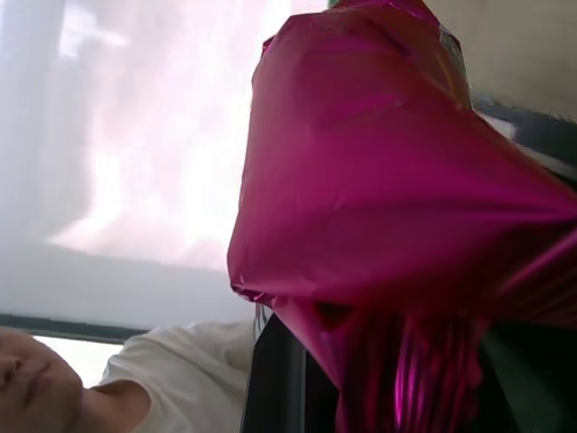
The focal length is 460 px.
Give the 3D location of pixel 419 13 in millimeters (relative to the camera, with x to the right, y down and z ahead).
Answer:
(34, -53, 114)

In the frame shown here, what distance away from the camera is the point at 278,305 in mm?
63

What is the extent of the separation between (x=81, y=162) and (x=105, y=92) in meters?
0.147

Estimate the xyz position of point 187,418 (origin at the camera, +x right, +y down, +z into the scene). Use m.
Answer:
(-0.141, 0.285, 0.652)

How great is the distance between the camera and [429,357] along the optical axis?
6.0 cm

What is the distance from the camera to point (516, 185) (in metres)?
0.053

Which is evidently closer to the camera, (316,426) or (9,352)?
(316,426)

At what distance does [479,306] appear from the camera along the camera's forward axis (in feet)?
0.203

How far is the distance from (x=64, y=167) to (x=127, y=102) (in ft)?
0.590

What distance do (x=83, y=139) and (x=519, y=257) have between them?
2.973 ft

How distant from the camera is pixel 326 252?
6.0cm

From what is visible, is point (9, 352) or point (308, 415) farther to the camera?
point (9, 352)

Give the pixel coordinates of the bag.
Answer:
[377, 190]

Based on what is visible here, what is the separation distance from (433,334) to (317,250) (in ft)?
0.064

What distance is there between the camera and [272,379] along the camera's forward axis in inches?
2.49

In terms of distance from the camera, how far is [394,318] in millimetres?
61

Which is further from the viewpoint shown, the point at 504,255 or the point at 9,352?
the point at 9,352

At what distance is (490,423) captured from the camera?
60 mm
